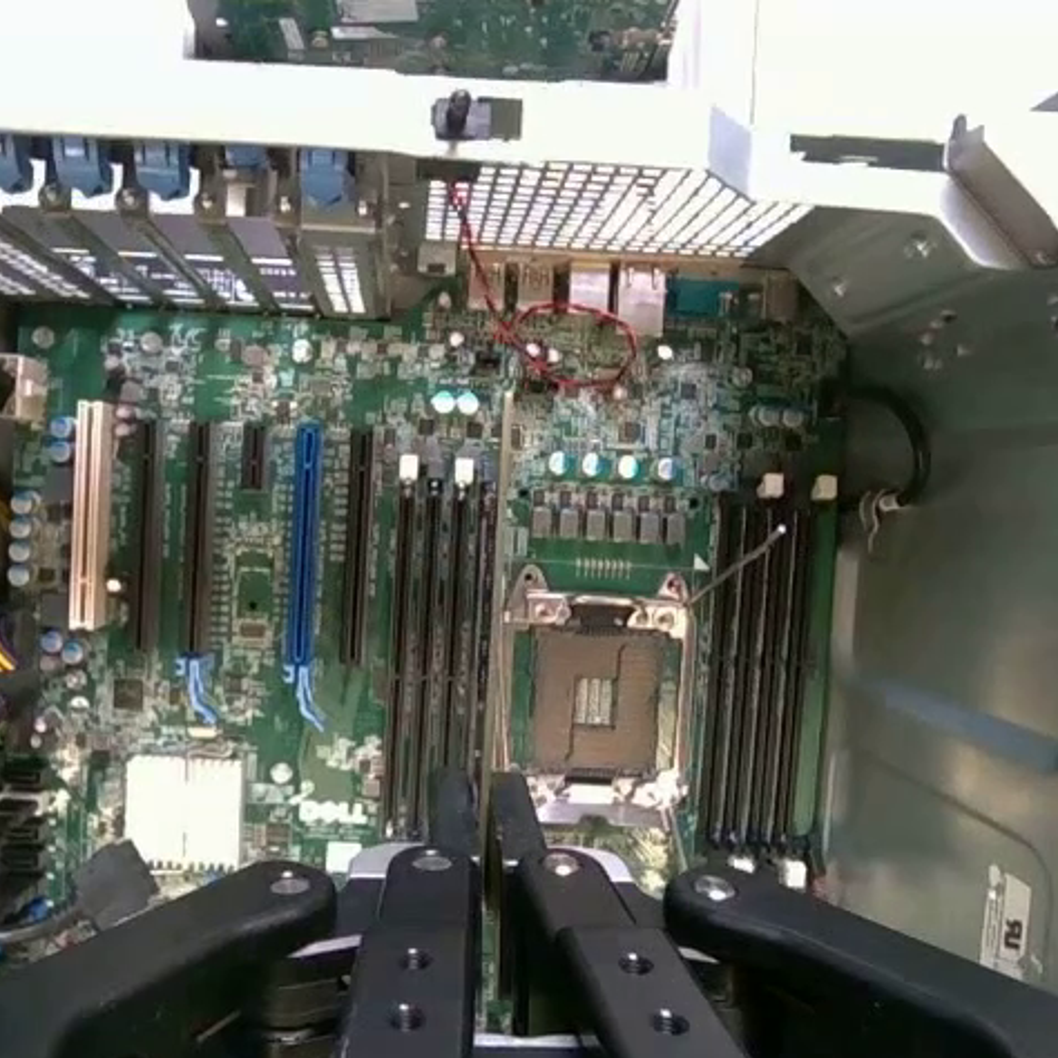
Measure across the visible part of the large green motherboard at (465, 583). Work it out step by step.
Real size ≈ 31.5 cm
Edges: (11, 590), (826, 579)
Apparent size = √((826 − 11)² + (590 − 579)²) = 815 px
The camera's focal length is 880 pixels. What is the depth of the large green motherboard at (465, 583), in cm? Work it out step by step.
Distance from the camera = focal length × real size / apparent size = 880 × 31.5 / 815 = 34.0 cm
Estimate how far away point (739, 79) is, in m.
0.338
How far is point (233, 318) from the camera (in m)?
0.334
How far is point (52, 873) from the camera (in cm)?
34.1
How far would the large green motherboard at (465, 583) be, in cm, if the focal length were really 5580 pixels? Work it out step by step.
Distance from the camera = focal length × real size / apparent size = 5580 × 31.5 / 815 = 215.7 cm
